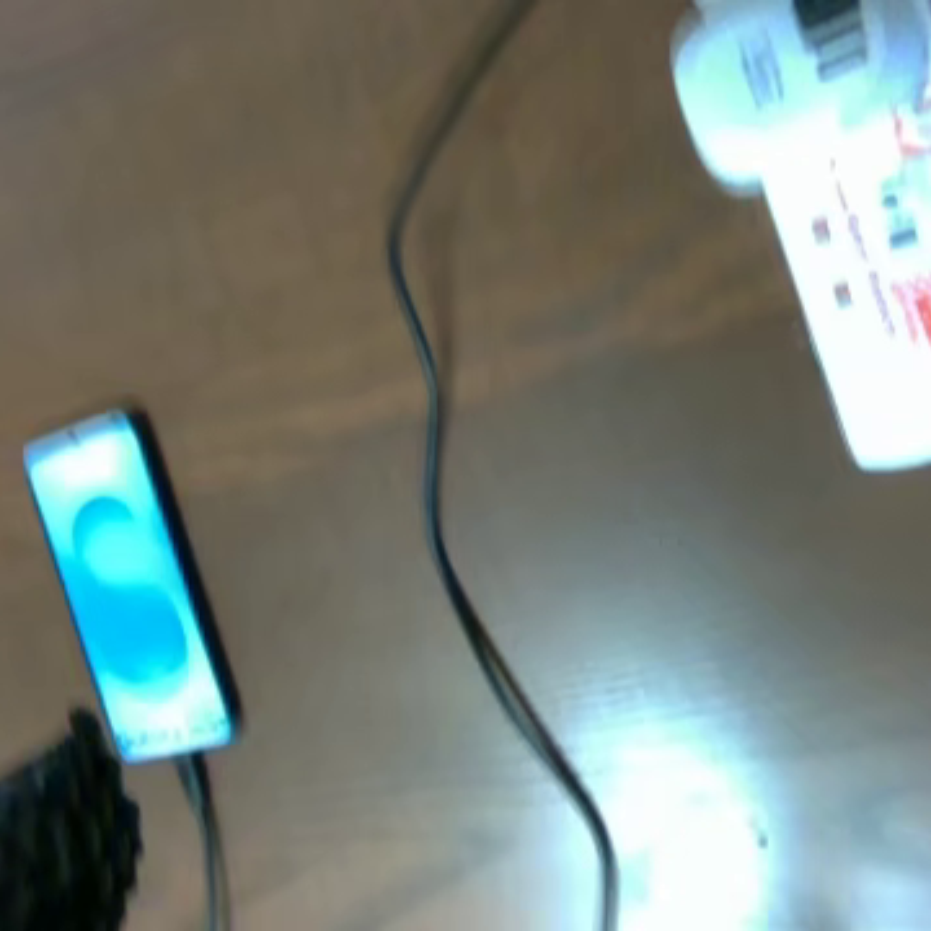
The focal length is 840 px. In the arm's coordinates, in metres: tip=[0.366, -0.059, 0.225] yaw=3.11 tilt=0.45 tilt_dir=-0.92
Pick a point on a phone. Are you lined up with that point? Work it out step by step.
Phone: pixel (102, 492)
Spot straight below the gripper: (697, 505)
Error right in the image: about -0.275 m
Error up in the image: about -0.006 m
Image right, in the arm's axes = (cos(yaw), sin(yaw)) = (cos(3.11), sin(3.11)) = (-1.000, 0.032)
Image up, in the arm's axes = (-sin(yaw), cos(yaw)) = (-0.032, -1.000)
Move = error right * image right + error up * image up = -0.275 * (-1.000, 0.032) + (-0.006) * (-0.032, -1.000) = (0.275, -0.003) m
Goal = tip + move = (0.366, -0.059) + (0.275, -0.003) = (0.641, -0.062) m
Length of the move = sqrt(0.275^2 + (-0.003)^2) = 0.275 m
Lined up (within 0.02 m)? 0.275 >= 0.02, so no
